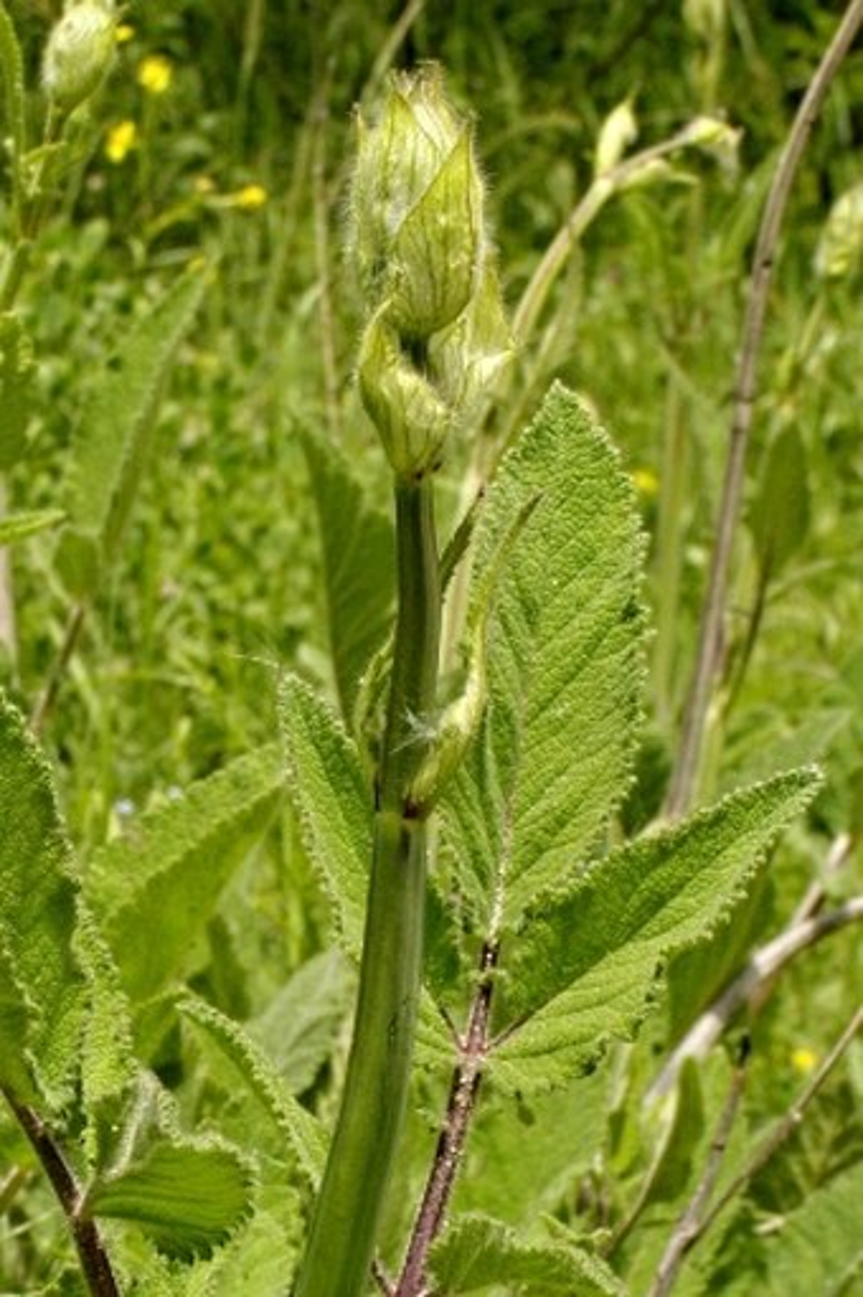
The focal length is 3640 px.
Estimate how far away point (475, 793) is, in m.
0.496
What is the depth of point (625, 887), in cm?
48.3
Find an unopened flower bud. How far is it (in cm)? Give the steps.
Pixel: (417, 206)
Endpoints: (415, 74), (422, 338)
Apparent size = sqrt((422 - 415)**2 + (338 - 74)**2) = 264 px
Real size ~ 2.9 cm
Depth = focal length * real size / apparent size = 3640 * 2.9 / 264 = 40.0 cm
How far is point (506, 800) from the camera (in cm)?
49.6
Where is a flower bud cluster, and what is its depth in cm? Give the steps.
Pixel: (422, 272)
Endpoints: (417, 74), (427, 470)
Apparent size = sqrt((427 - 417)**2 + (470 - 74)**2) = 396 px
Real size ~ 4.3 cm
Depth = focal length * real size / apparent size = 3640 * 4.3 / 396 = 39.5 cm
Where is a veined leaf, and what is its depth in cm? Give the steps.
Pixel: (552, 671)
Endpoints: (516, 925), (582, 407)
Apparent size = sqrt((582 - 516)**2 + (925 - 407)**2) = 522 px
Real size ~ 7.2 cm
Depth = focal length * real size / apparent size = 3640 * 7.2 / 522 = 50.2 cm
